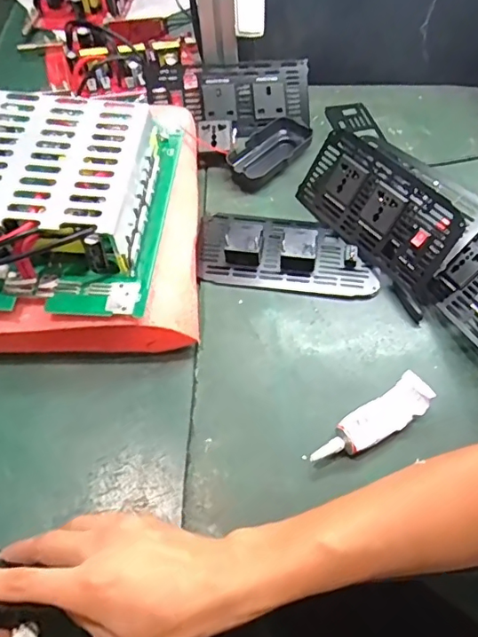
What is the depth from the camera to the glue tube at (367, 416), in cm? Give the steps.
Opposite edges: (314, 462), (422, 380)
True span across the line of sight ~ 11.4 cm
Span in pixels = sqrt((422 - 314)**2 + (462 - 380)**2) = 136 px
Focal length ~ 520 px
Depth = focal length * true span / span in pixels = 520 * 11.4 / 136 = 43.6 cm
